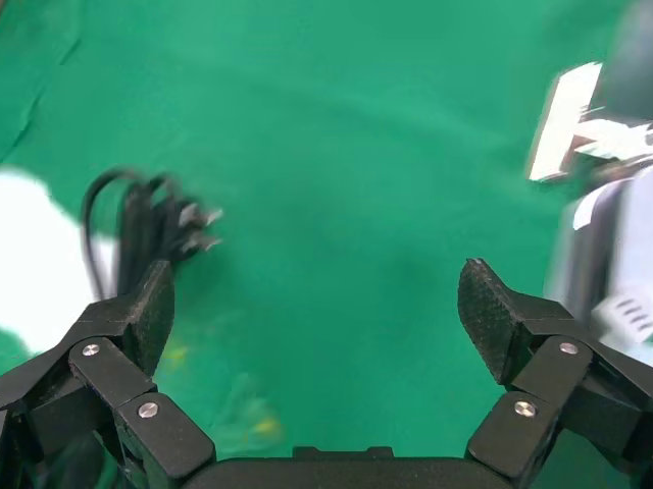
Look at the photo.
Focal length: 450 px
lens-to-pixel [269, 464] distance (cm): 7.3
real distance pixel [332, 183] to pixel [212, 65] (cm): 10.5
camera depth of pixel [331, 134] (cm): 26.4
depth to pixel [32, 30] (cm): 27.3
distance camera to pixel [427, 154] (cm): 26.3
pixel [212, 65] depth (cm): 26.9
